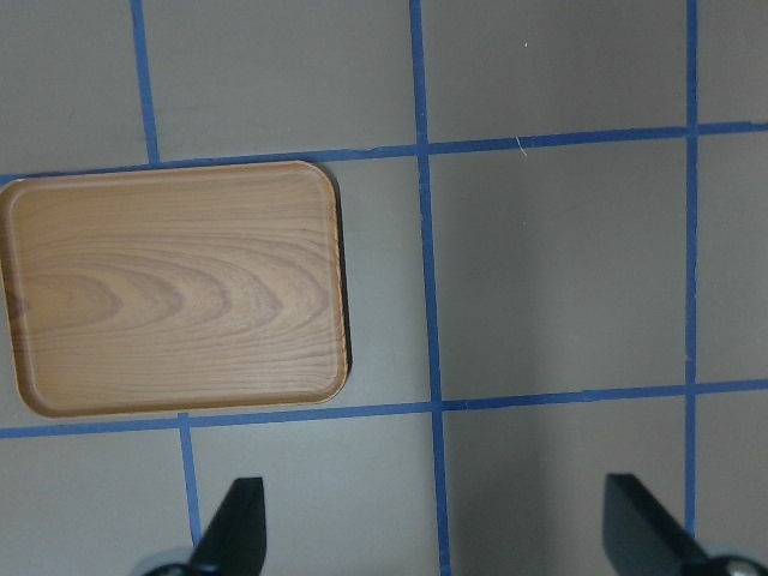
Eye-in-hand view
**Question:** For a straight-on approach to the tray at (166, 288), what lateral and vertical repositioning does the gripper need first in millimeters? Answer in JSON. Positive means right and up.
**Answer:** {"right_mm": -216, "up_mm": 21}

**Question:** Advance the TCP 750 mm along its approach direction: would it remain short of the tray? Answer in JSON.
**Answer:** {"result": false}

